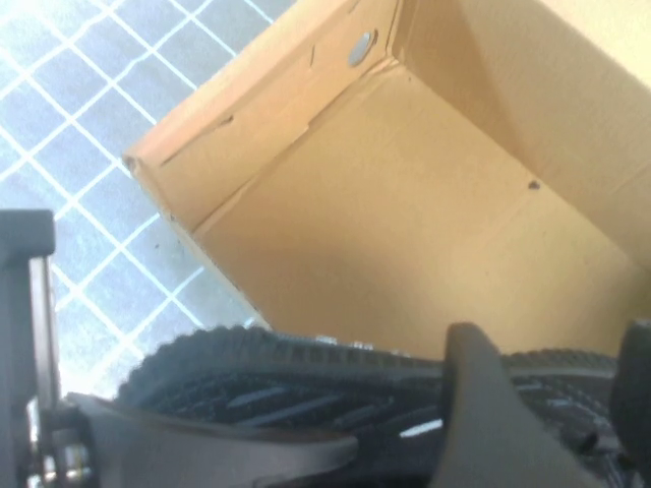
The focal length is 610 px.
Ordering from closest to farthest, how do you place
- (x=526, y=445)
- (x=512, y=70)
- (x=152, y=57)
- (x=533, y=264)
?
(x=526, y=445), (x=512, y=70), (x=533, y=264), (x=152, y=57)

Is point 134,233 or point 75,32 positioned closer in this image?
point 134,233

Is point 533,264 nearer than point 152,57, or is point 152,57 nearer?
point 533,264

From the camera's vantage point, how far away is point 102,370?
0.39m

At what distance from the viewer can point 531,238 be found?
393 millimetres

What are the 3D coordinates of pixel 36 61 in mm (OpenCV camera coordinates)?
(-204, -138, 449)

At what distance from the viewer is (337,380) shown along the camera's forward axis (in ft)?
0.40

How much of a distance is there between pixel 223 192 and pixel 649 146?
24.3 cm

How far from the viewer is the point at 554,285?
38.7 cm

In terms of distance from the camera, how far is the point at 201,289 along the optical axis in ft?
1.32

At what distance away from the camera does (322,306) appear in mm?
383

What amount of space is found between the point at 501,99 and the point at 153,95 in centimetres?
24.1

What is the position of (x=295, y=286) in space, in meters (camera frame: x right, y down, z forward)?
(-0.014, 0.022, 0.387)

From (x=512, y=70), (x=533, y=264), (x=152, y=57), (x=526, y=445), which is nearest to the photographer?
(x=526, y=445)

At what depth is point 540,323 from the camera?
38.0cm

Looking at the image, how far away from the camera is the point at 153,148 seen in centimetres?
30.7

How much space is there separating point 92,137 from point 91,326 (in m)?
0.13

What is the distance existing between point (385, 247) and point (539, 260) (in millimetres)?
98

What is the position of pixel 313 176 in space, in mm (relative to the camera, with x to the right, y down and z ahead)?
(-2, -50, 406)

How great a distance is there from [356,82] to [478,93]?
81mm

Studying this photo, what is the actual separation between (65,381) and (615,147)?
35.2 cm

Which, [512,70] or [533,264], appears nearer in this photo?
[512,70]

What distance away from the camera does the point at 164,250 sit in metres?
0.41
